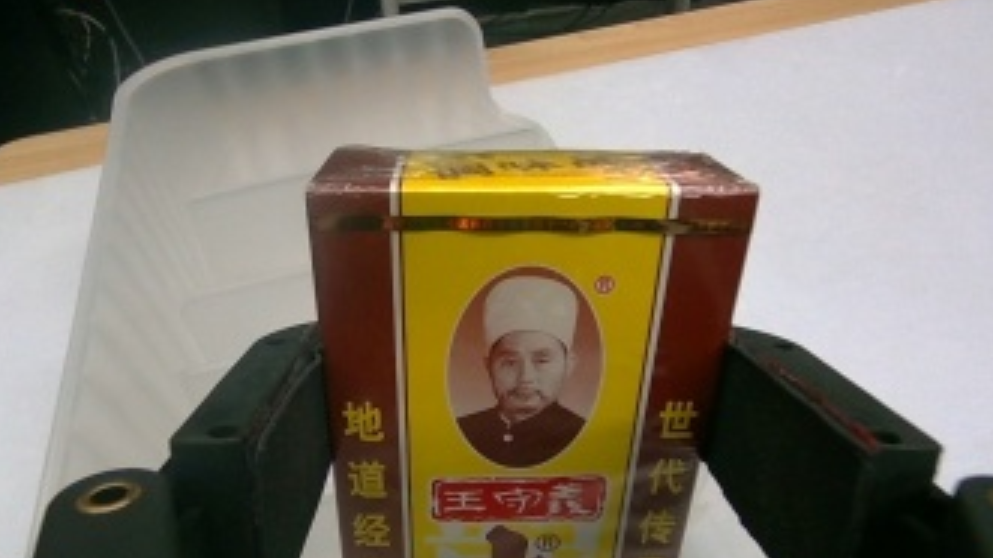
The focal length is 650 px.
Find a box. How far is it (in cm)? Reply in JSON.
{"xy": [529, 271], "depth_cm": 8.1}
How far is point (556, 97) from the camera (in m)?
0.366
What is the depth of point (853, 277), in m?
0.259
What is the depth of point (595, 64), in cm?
41.4
